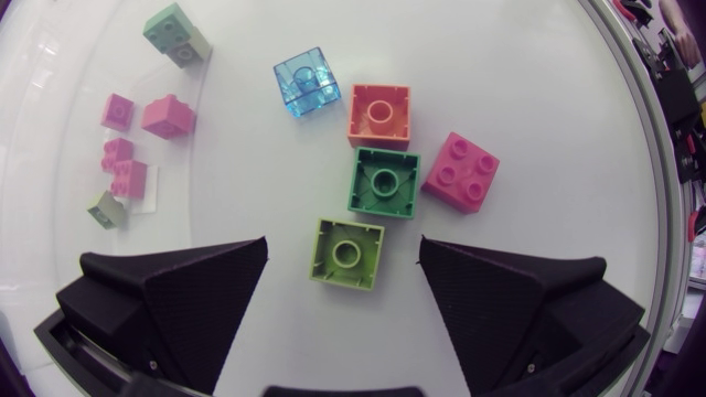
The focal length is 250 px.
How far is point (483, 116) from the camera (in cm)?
13.7
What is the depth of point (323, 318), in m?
0.13
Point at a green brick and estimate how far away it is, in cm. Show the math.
Pixel: (349, 240)
Opposite edges: (314, 248), (379, 259)
Apparent size = sqrt((379 - 314)^2 + (259 - 248)^2) = 66 px
True size: about 3.2 cm
Distance from the camera = focal length * true size / apparent size = 250 * 3.2 / 66 = 12.1 cm
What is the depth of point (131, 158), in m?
0.18
